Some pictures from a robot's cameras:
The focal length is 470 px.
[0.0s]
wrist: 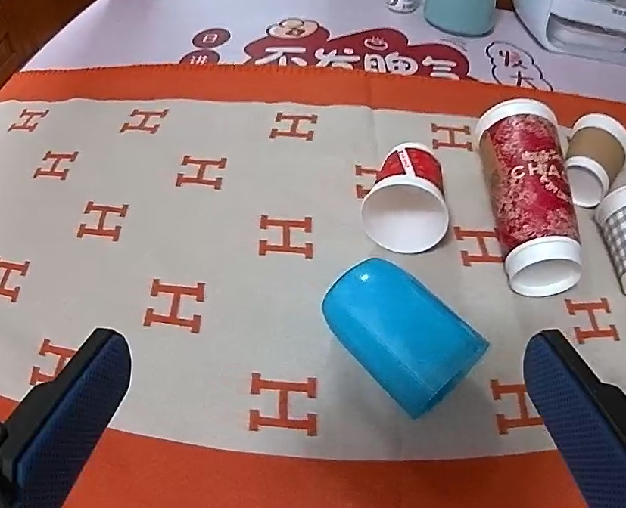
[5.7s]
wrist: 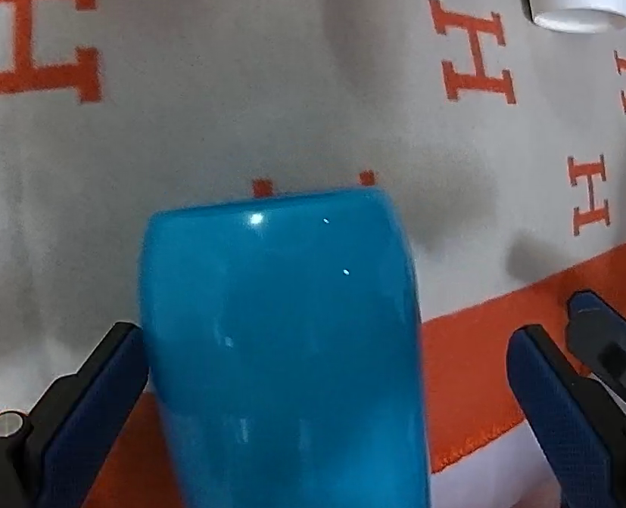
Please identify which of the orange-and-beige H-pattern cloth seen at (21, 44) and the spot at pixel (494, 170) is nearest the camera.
orange-and-beige H-pattern cloth seen at (21, 44)

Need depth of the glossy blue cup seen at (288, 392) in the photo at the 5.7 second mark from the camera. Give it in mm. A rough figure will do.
87

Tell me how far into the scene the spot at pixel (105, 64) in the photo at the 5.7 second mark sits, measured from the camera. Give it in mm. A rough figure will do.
109

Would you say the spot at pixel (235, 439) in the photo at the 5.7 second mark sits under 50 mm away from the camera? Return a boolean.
false

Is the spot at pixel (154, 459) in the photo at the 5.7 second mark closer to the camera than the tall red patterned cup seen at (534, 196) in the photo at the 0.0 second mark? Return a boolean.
true

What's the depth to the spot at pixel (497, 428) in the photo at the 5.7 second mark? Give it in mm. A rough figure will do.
199

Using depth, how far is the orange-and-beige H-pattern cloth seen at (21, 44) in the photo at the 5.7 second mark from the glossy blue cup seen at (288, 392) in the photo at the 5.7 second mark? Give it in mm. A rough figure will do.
109

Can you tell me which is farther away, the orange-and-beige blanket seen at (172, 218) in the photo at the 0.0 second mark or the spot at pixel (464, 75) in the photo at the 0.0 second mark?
spot at pixel (464, 75) in the photo at the 0.0 second mark

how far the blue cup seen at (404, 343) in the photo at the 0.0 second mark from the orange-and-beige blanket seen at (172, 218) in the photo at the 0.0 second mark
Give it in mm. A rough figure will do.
227

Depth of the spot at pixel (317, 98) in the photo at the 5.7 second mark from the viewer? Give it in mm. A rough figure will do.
139

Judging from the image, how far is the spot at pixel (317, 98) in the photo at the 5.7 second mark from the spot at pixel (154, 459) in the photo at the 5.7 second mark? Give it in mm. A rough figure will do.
122

